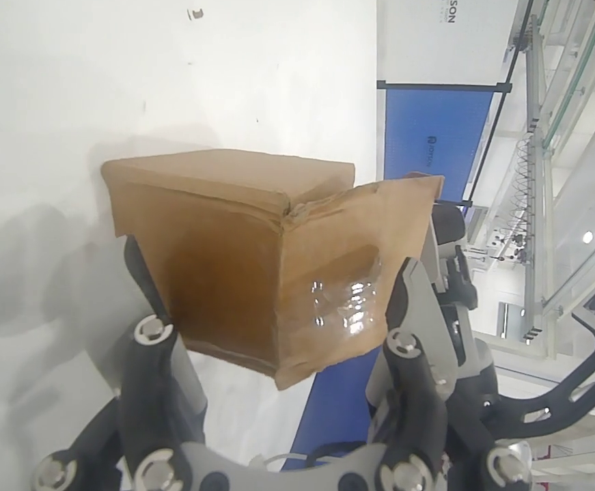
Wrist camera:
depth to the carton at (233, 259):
10.8 cm
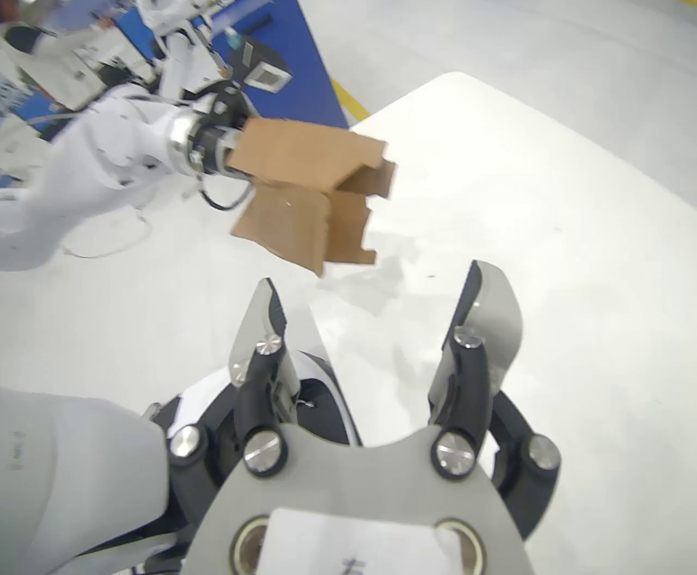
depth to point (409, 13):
248.8 cm
